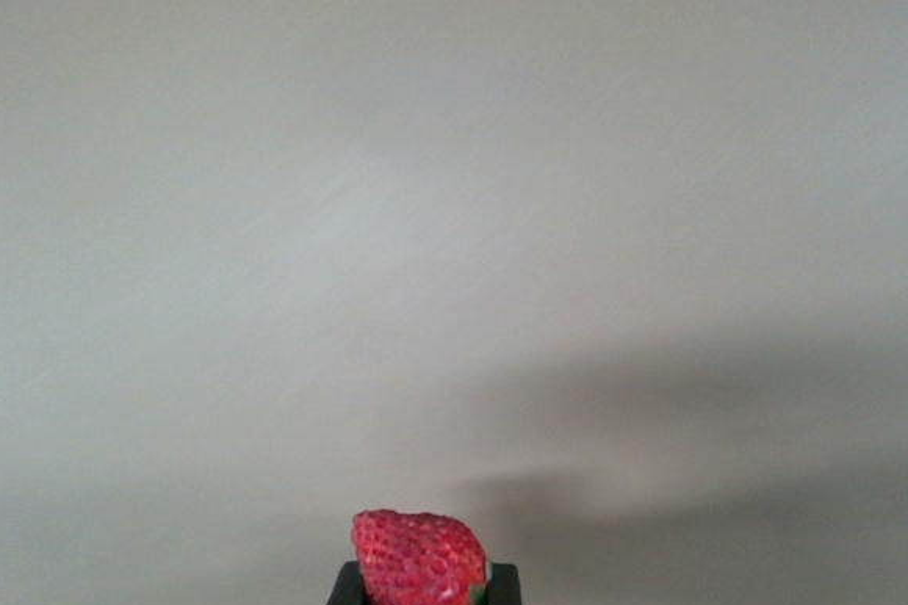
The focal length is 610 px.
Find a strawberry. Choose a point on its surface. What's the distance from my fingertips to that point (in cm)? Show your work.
Where the fingertips would meet: at (433, 599), depth ≈ 16.4 cm
Strawberry: at (420, 577), depth ≈ 13.5 cm
Ahead = object depth - fingertip depth = 13.5 - 16.4 = -2.9 cm
Right of the fingertips ≈ -0.1 cm
Down from the fingertips ≈ -1.5 cm
Straight-line distance = sqrt(ahead^2 + right^2 + down^2) = sqrt((-2.9)^2 + (-0.1)^2 + (-1.5)^2) = 3.3 cm
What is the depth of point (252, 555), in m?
0.233
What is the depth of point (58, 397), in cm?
23.4
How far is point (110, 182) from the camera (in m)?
0.222
